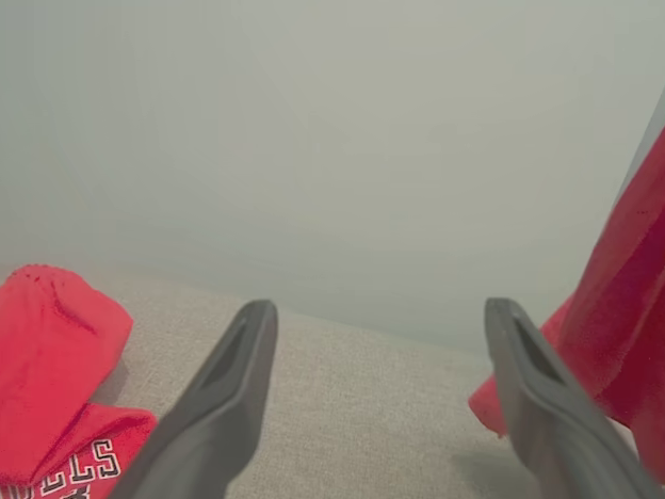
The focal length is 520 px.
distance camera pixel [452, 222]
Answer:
Roughly 72.5 centimeters.
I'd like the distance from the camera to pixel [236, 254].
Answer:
Roughly 76.5 centimeters.
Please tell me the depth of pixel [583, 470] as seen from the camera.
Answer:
Roughly 6.5 centimeters.
